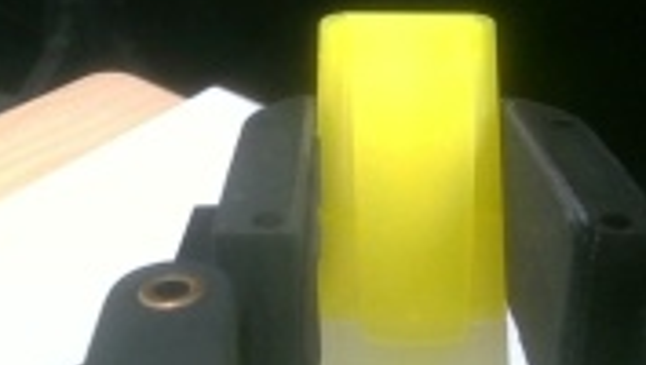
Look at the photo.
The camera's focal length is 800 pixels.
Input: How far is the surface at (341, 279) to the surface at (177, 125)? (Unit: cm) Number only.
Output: 43.0
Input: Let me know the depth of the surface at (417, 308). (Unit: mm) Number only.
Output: 90
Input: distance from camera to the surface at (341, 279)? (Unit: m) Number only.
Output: 0.091
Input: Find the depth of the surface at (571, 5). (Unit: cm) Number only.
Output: 75.5
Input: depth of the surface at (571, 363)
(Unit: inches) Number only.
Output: 3.0
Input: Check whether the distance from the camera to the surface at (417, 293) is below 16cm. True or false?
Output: True
